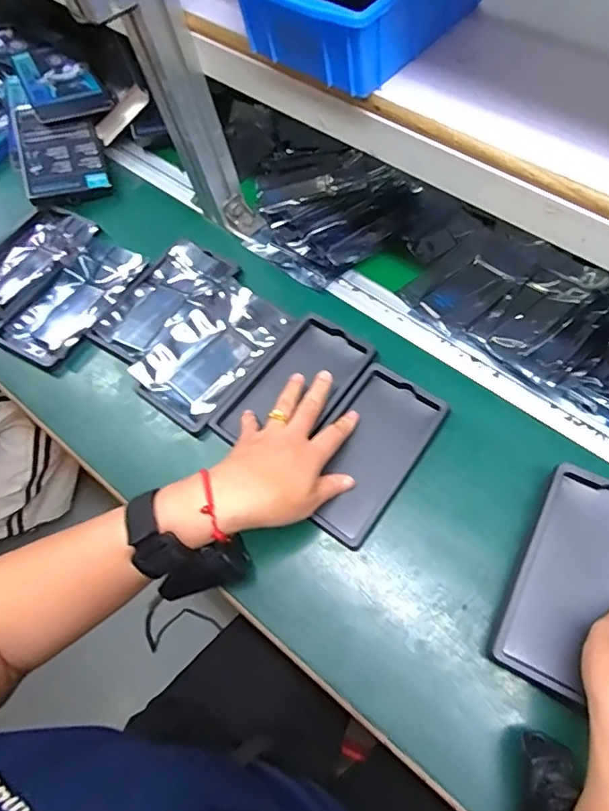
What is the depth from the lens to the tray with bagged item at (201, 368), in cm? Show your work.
Opposite edges: (260, 297), (159, 411)
Real size across the line of sight ≈ 16.1 cm
Apparent size = √((260 - 159)² + (411 - 297)²) = 152 px
Focal length ≈ 520 px
Depth = focal length · real size / apparent size = 520 · 16.1 / 152 = 55.1 cm
